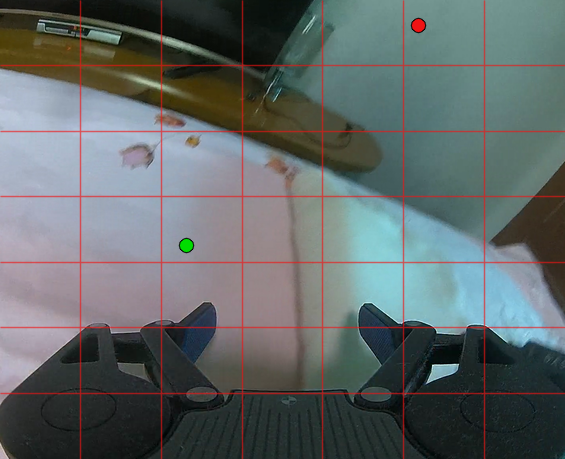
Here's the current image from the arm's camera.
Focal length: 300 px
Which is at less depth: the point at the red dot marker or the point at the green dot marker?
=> point at the green dot marker
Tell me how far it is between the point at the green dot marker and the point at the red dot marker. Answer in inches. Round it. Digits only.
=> 42
